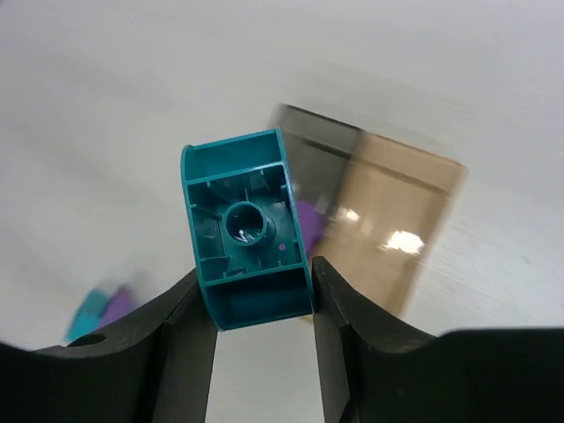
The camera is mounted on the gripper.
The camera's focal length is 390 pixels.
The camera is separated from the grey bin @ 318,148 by 40.6 centimetres.
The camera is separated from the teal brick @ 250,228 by 12.9 centimetres.
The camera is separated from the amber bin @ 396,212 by 37.3 centimetres.
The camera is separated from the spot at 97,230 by 45.8 centimetres.
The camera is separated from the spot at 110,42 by 51.9 centimetres.
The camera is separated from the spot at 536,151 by 35.2 centimetres.
